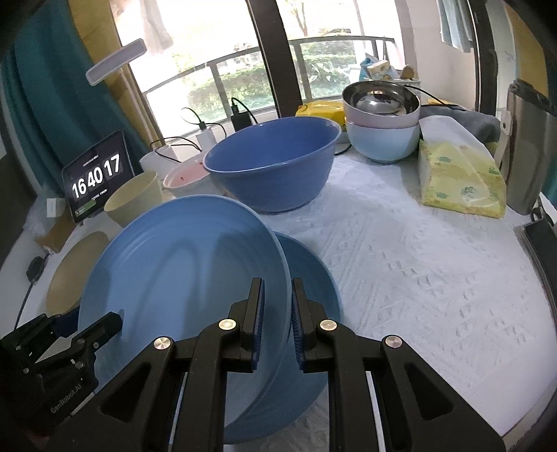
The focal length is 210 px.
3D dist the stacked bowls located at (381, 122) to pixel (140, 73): 2196 mm
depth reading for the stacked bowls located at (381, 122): 222 mm
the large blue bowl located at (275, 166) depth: 176 mm
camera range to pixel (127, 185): 341 mm
